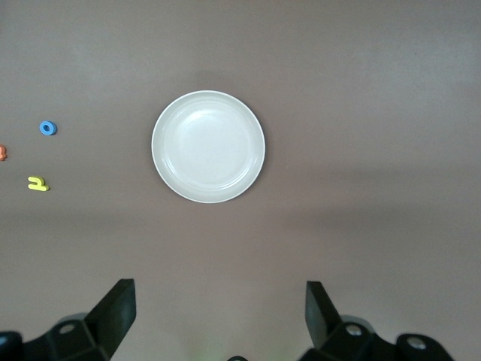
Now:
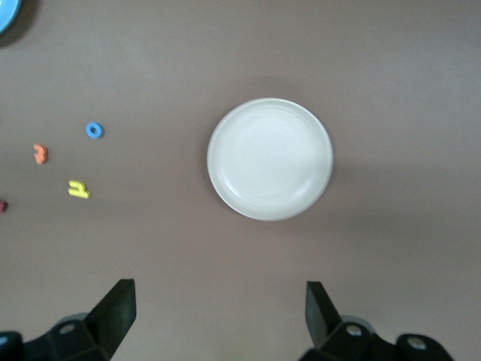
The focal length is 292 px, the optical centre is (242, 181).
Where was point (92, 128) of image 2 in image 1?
[45, 126]
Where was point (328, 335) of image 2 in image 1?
on the gripper
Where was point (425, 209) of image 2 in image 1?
[359, 187]
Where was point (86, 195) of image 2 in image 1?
[45, 189]
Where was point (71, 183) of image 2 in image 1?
[30, 178]
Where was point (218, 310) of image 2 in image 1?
[176, 292]
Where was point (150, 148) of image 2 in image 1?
[101, 142]
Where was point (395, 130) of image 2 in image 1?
[324, 115]
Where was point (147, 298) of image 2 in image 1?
hidden
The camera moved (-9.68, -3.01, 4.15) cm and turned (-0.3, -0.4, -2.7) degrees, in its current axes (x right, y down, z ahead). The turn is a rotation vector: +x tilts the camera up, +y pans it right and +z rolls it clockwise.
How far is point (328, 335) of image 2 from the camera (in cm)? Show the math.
Same point in image 1: it moves with the camera, so can't triangulate
Estimated depth ~ 11.2 cm
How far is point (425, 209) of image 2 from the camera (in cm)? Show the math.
Same point in image 1: (359, 187)
Lens distortion: small
With the camera's turn undone = (359, 187) rotated by (0.3, 0.4, 2.7) degrees = (361, 191)
Parallax in x = 361 - 425 = -64 px
Pixels from centre = 361 - 242 = 119 px
Depth = (focal length * move right - pixels from centre * move ahead) / parallax = (292 * (-9.68) - 119 * 4.15) / (-64) = (-2826.56 - 493.85) / (-64) = -3320.41 / (-64) = 51.9 cm
